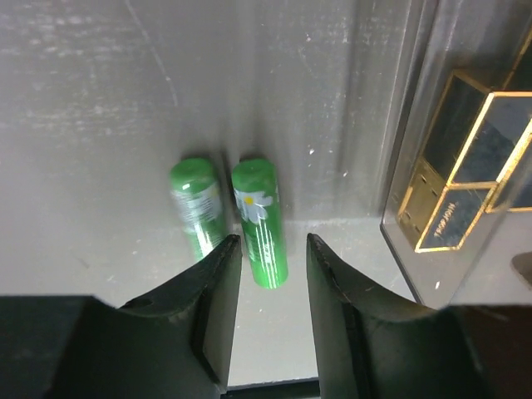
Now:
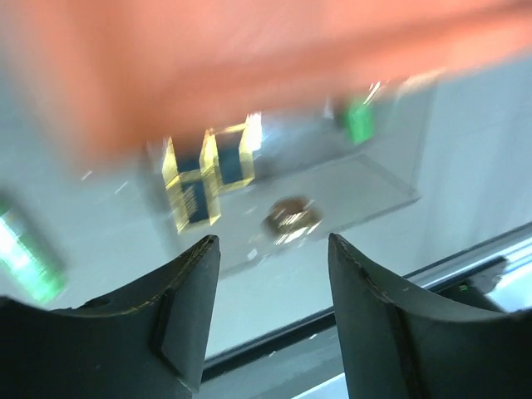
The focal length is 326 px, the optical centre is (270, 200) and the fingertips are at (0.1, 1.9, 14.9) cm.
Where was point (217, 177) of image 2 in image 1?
[494, 197]
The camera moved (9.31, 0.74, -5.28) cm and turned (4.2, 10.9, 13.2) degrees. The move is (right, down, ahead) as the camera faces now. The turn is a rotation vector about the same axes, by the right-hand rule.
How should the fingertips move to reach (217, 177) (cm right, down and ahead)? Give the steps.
Same point in image 1: (494, 197)
Lens distortion: small
With the camera's turn undone = (494, 197) rotated by (-4.2, -10.9, -13.2) degrees = (409, 181)
Disparity in x = 409 - 217 = 192 px
Pixels from centre = 409 - 270 = 139 px
Depth = (focal length * move right - pixels from centre * move ahead) / disparity = (326 * 9.31 - 139 * (-5.28)) / 192 = (3035.06 - (-733.92)) / 192 = 3768.98 / 192 = 19.6 cm
Right of the camera = (x - centre x) * depth / focal length = (217 - 270) * 19.6 / 326 = -3.2 cm
Down from the camera = (y - centre y) * depth / focal length = (177 - 200) * 19.6 / 326 = -1.4 cm
Offset = (right, down, depth) - fingertips = (-3.2, -1.4, 19.6) - (0.1, 1.9, 14.9) = (-3.3, -3.3, 4.7) cm
Between the fingers? no
